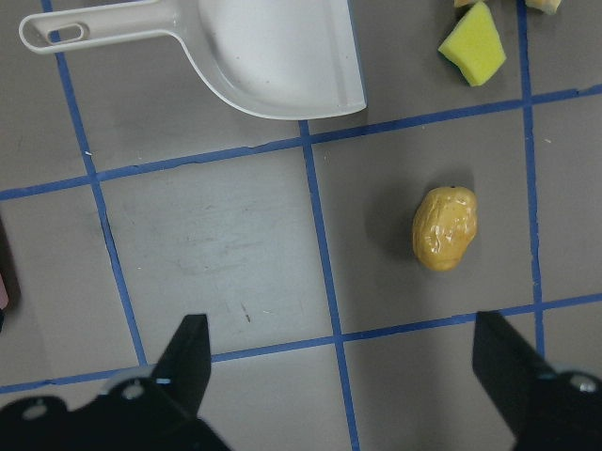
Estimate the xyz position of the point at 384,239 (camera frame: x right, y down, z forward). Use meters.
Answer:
(0.089, 0.016, 0.491)

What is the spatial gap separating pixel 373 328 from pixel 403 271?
75mm

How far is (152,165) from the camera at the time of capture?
476 millimetres

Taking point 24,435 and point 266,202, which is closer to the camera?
point 24,435

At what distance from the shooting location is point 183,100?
1.530 feet

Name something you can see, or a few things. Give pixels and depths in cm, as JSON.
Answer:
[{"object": "cream-white dustpan", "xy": [273, 56], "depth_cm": 44.1}, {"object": "golden-brown potato", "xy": [445, 226], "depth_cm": 44.2}]

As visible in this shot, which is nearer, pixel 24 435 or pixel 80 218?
pixel 24 435

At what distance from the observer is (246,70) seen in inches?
17.43

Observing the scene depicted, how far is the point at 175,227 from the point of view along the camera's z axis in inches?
19.09

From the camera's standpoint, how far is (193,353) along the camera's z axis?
4.84 inches

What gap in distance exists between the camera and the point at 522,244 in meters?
0.492

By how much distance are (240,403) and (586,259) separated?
17.02 inches

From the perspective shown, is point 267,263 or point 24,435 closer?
point 24,435

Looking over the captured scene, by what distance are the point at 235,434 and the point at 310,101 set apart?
39.3 centimetres

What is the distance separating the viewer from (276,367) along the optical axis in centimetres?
50.7

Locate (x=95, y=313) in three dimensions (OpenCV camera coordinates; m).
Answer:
(-0.240, 0.102, 0.497)

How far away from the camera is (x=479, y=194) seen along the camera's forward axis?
19.14 inches

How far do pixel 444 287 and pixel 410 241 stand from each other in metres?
0.067
